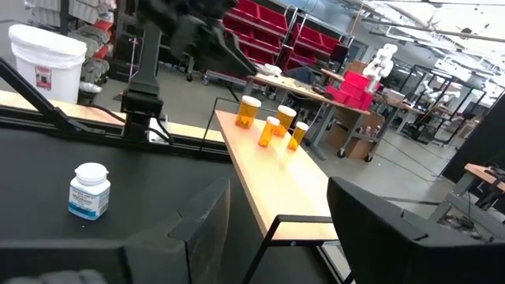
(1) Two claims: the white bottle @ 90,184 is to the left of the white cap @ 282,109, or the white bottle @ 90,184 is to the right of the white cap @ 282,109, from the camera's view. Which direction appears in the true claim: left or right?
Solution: left
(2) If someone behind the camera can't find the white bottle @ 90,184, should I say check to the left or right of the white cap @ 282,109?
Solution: left
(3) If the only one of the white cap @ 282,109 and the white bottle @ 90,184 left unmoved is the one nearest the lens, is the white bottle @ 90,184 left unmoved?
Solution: yes
